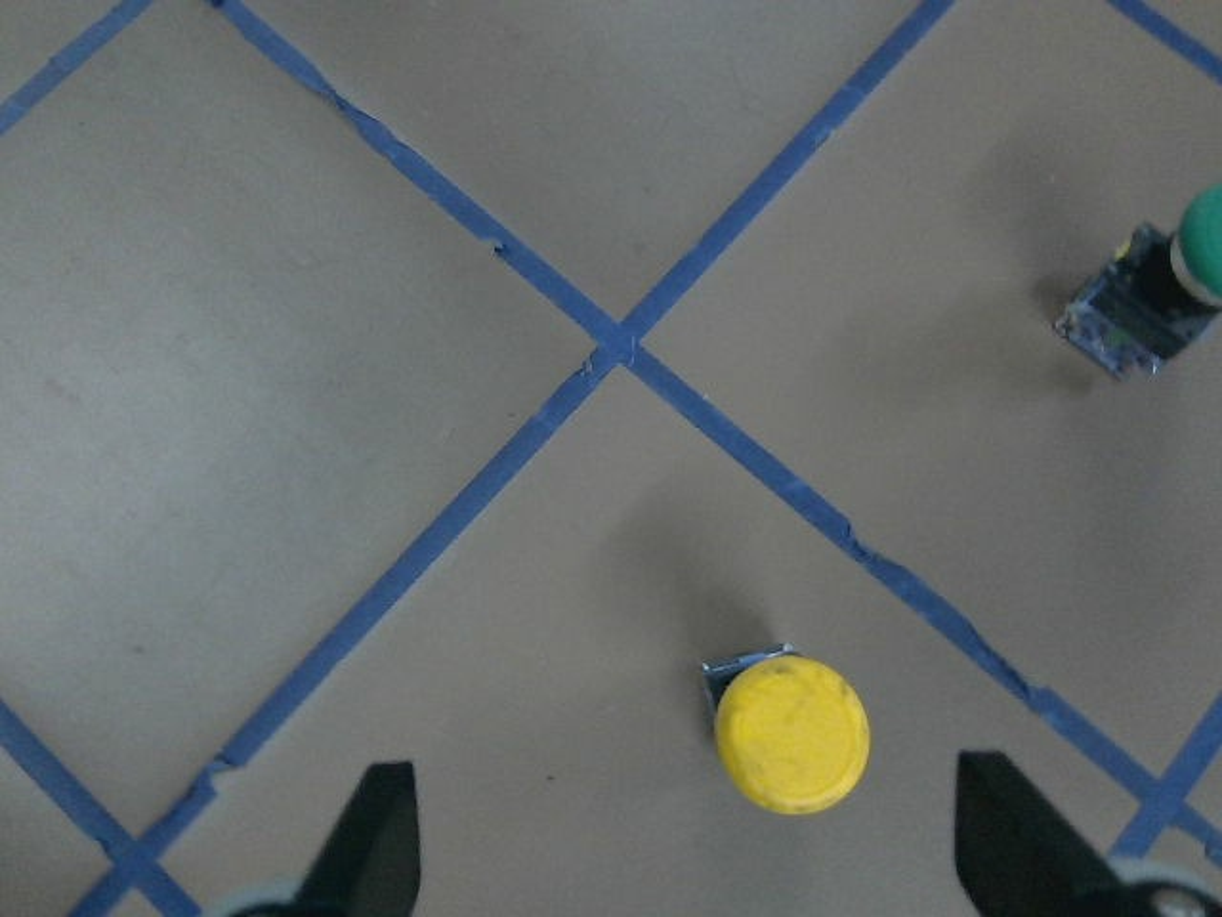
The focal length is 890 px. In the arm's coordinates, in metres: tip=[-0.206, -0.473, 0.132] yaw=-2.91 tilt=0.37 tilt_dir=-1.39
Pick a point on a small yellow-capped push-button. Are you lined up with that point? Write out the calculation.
Small yellow-capped push-button: at (791, 717)
Going straight down, the gripper lands at: (647, 738)
Gap right in the picture ≈ 0.038 m
Gap up in the picture ≈ 0.008 m
Picture right, in the arm's axes = (cos(yaw), sin(yaw)) = (cos(-2.91), sin(-2.91)) = (-0.973, -0.230)
Picture up, in the arm's axes = (-sin(yaw), cos(yaw)) = (0.230, -0.973)
Move = gap right × picture right + gap up × picture up = 0.038 × (-0.973, -0.230) + 0.008 × (0.230, -0.973) = (-0.035, -0.017) m
Goal = tip + move = (-0.206, -0.473) + (-0.035, -0.017) = (-0.241, -0.490) m
Distance to move = √((-0.035)² + (-0.017)²) = 0.039 m
Lined up (within 0.02 m)? 0.039 ≥ 0.02, so no
